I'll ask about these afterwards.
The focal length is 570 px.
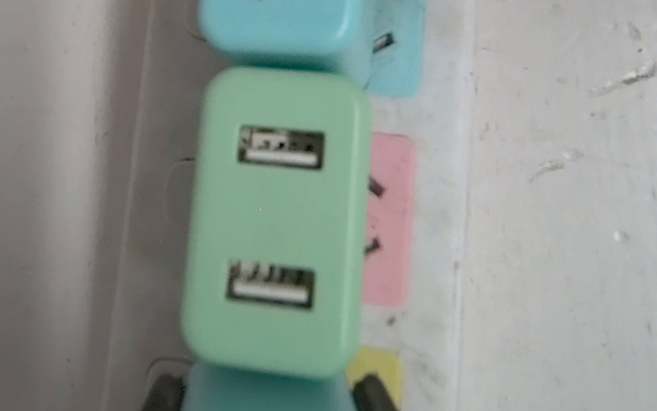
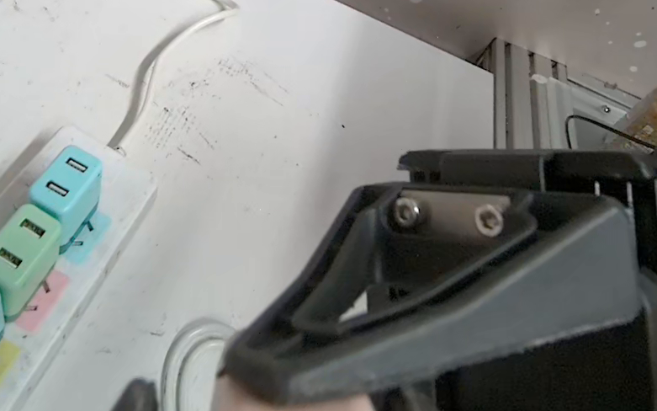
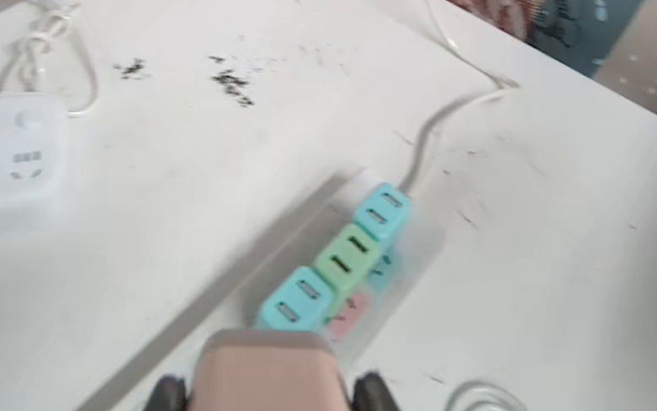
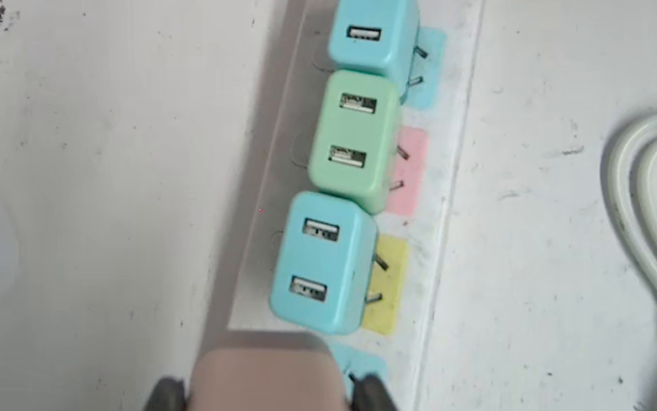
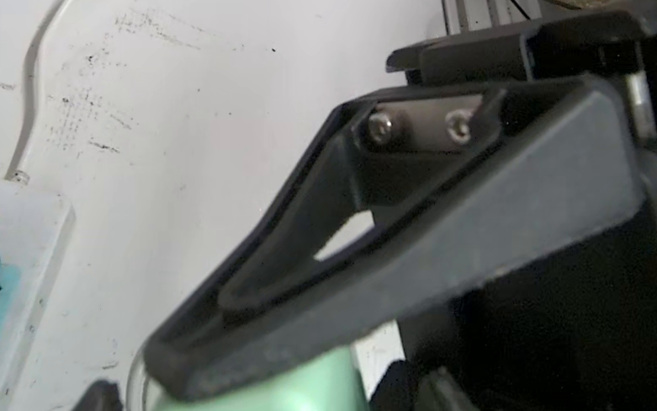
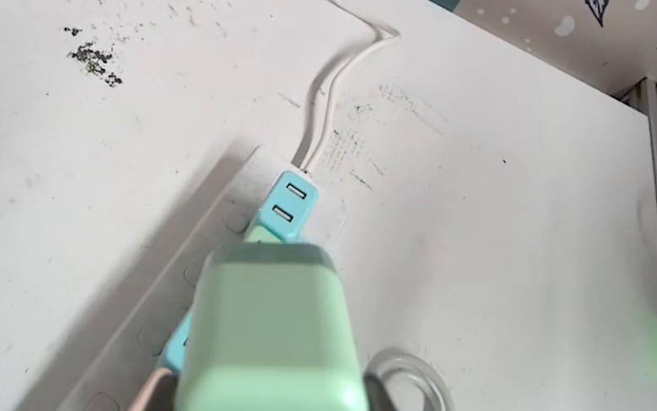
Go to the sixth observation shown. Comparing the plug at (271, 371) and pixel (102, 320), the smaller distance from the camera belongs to the plug at (271, 371).
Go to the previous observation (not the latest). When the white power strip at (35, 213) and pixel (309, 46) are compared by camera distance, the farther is pixel (309, 46).
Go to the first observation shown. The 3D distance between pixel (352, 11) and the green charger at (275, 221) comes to 31mm.
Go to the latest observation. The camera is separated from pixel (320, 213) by 431mm.
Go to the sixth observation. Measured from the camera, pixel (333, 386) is 81mm away.
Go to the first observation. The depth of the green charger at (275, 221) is 84mm.
